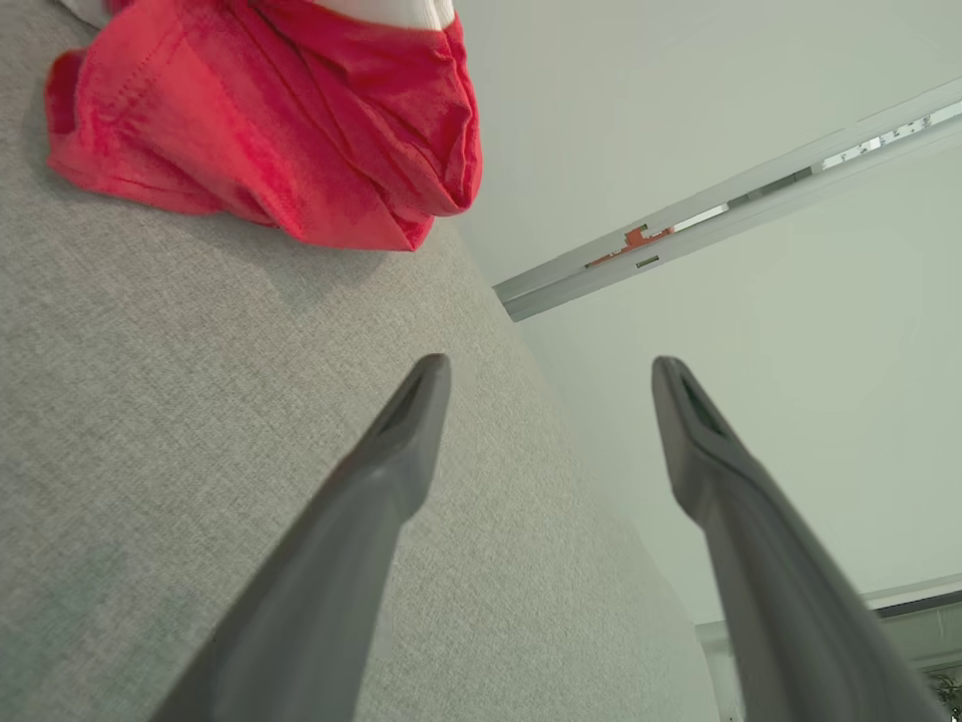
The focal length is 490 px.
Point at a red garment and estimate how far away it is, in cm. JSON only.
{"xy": [271, 111], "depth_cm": 18.8}
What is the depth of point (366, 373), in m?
0.247
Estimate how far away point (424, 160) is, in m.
0.185
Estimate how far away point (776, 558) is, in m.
0.063
